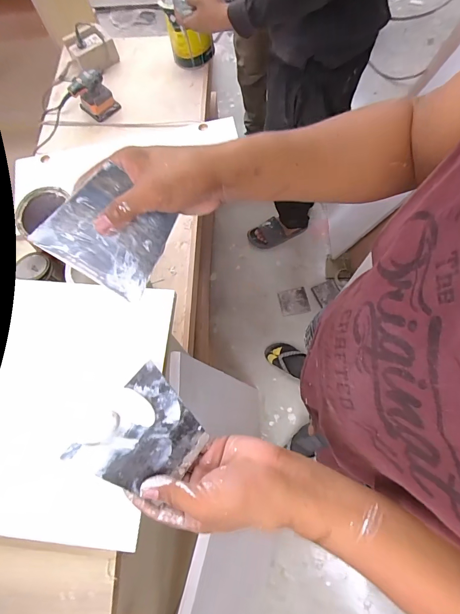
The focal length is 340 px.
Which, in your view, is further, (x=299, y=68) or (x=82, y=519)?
(x=299, y=68)

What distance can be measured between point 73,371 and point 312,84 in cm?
86.3

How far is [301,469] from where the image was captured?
0.997 feet

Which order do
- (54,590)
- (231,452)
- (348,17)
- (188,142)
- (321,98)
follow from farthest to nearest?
(188,142) → (321,98) → (348,17) → (54,590) → (231,452)

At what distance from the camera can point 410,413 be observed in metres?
0.250

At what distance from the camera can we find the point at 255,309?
152.8 cm

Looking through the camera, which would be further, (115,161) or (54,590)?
(54,590)

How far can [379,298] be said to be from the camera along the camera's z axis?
0.943ft

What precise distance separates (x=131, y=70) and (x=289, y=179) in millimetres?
1404

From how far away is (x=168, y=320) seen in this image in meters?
0.469

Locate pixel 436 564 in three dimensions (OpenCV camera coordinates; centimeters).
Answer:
(17.1, 21.3, 28.4)

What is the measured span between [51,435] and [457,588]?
0.465 m

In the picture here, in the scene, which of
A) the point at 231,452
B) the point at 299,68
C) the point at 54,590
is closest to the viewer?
the point at 231,452

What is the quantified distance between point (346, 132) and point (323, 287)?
122.2 cm

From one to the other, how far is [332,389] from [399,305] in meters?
0.124

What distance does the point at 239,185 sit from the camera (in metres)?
0.319

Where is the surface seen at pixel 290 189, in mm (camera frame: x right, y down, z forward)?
(61, -118, 346)

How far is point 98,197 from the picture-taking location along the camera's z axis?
0.305 metres

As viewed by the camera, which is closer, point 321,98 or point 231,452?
point 231,452

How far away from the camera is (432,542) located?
0.959 ft

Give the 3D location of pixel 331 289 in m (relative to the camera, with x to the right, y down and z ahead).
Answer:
(0.442, -0.076, 1.493)

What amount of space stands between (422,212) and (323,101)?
0.830m

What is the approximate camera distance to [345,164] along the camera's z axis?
0.344 meters
